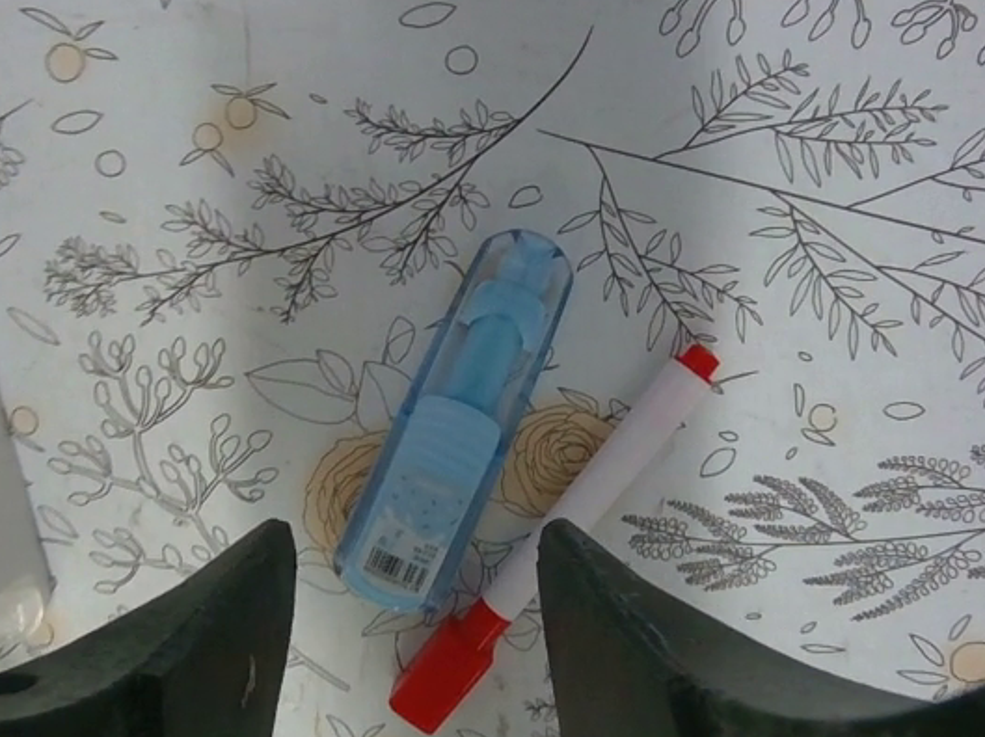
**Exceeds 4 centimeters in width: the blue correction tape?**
No.

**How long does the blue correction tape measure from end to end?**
Approximately 8.5 centimeters.

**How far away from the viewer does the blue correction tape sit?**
Approximately 17.0 centimeters.

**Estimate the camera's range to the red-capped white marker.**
Approximately 18.2 centimeters.

